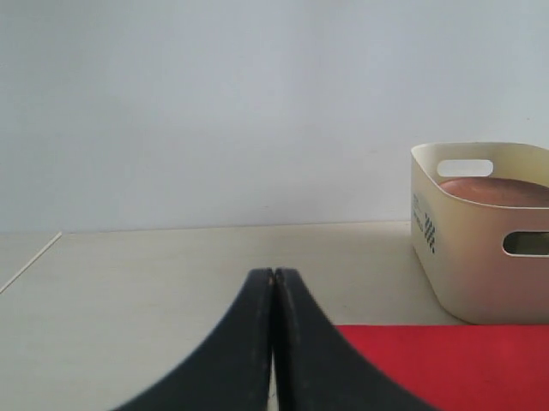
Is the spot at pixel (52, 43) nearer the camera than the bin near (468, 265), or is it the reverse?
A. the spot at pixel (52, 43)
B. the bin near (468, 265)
B

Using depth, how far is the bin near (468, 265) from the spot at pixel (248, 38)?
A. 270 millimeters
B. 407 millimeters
B

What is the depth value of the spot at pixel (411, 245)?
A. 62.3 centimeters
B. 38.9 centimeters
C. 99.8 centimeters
A

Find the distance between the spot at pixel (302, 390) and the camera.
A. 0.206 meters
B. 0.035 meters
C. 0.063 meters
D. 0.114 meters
C

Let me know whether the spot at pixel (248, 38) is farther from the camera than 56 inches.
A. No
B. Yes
A

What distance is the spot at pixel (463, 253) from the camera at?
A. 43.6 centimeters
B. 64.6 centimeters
A

